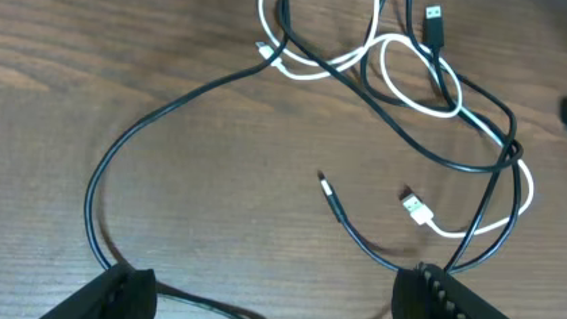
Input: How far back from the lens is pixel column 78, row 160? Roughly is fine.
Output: 30cm
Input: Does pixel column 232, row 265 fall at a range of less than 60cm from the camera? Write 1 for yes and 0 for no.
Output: 1
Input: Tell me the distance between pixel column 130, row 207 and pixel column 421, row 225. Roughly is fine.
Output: 23cm
